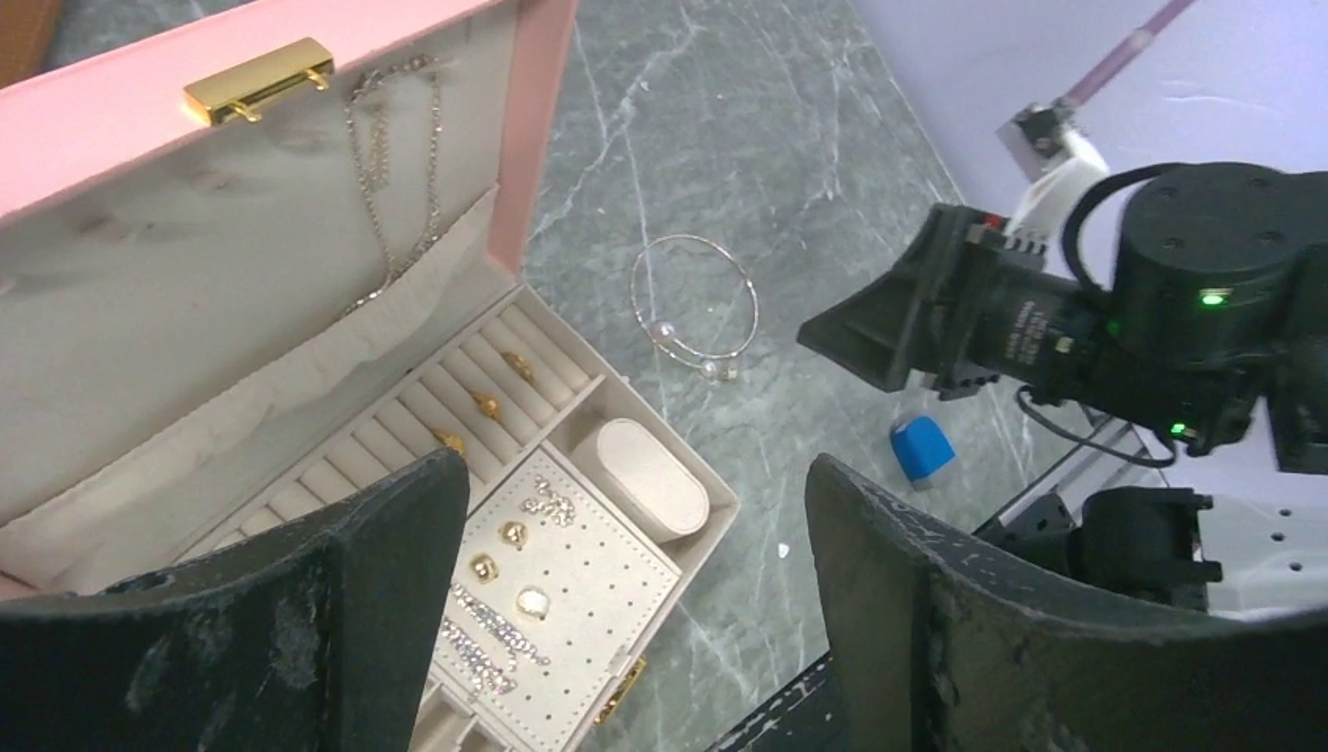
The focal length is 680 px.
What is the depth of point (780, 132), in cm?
62.3
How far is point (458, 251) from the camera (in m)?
0.296
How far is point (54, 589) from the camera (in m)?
0.224
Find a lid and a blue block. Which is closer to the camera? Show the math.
Lid: at (642, 466), depth ≈ 34.2 cm
Blue block: at (920, 442), depth ≈ 53.6 cm
Comparison: 34.2 < 53.6
Closer to the camera: lid
